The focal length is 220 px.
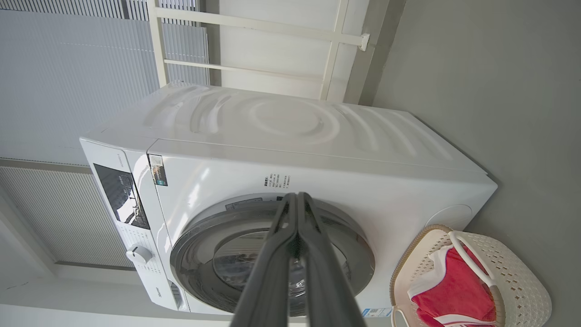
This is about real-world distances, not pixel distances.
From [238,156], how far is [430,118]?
0.60 meters

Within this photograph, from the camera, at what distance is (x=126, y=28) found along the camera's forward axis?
1020 millimetres

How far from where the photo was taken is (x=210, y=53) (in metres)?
1.11

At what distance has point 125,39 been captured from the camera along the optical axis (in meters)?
1.04

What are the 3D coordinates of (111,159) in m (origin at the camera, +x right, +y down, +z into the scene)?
(-0.309, -0.007, 0.387)

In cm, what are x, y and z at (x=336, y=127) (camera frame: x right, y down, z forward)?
(12.1, -8.9, 55.4)

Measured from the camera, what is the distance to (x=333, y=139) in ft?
1.64

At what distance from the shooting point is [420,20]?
2.467ft

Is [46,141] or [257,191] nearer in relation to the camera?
[257,191]

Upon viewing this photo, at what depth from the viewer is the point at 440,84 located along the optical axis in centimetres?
63.6

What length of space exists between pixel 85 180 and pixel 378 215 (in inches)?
70.18

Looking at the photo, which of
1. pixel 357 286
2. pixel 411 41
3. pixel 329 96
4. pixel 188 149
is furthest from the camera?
pixel 329 96

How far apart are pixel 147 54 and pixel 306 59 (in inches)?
30.96

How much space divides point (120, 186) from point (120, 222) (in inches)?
4.03

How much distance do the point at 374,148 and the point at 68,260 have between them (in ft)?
8.58

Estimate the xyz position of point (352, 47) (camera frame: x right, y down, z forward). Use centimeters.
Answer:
(32.3, -57.1, 109.4)

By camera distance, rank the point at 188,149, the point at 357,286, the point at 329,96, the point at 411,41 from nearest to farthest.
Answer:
1. the point at 188,149
2. the point at 357,286
3. the point at 411,41
4. the point at 329,96

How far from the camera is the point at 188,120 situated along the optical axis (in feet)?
1.60

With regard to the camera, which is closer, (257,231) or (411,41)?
(257,231)

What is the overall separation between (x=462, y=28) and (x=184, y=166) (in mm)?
762

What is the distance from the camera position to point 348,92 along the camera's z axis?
1184 millimetres

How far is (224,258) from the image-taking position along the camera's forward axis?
1.781ft

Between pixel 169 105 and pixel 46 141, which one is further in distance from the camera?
pixel 46 141
